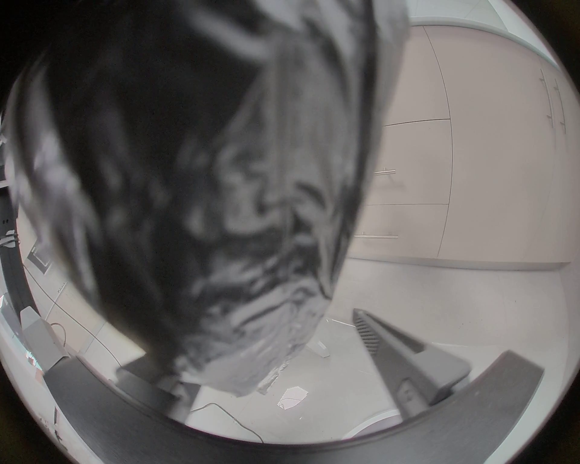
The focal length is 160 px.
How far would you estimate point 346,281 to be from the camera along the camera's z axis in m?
0.667

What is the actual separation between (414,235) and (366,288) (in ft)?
0.952

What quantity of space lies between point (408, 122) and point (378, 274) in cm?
57.6

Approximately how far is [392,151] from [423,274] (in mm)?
510

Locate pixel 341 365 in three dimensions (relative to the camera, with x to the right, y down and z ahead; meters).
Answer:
(0.169, 0.435, 0.402)

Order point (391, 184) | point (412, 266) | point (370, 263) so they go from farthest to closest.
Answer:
1. point (370, 263)
2. point (412, 266)
3. point (391, 184)

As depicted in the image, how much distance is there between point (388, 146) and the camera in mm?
324

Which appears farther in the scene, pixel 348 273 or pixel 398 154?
pixel 348 273

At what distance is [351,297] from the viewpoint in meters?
0.592

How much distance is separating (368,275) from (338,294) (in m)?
0.155

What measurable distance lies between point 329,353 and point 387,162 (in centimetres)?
61.6

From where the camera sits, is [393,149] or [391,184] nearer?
[393,149]

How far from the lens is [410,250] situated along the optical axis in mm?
473

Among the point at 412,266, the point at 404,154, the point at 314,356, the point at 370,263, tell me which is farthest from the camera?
the point at 370,263

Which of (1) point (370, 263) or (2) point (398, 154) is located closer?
(2) point (398, 154)

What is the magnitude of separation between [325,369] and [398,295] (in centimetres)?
38.1

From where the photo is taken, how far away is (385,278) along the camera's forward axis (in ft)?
1.936

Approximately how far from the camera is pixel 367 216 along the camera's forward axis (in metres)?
0.494

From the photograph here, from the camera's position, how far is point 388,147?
12.82 inches

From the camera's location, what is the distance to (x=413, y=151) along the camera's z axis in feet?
0.970

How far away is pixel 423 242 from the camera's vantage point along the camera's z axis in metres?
0.427

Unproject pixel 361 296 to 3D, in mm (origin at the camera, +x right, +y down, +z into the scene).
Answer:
(289, 258, 579)

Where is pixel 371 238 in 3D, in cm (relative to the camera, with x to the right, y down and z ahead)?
(29.1, 2.0, 52.1)
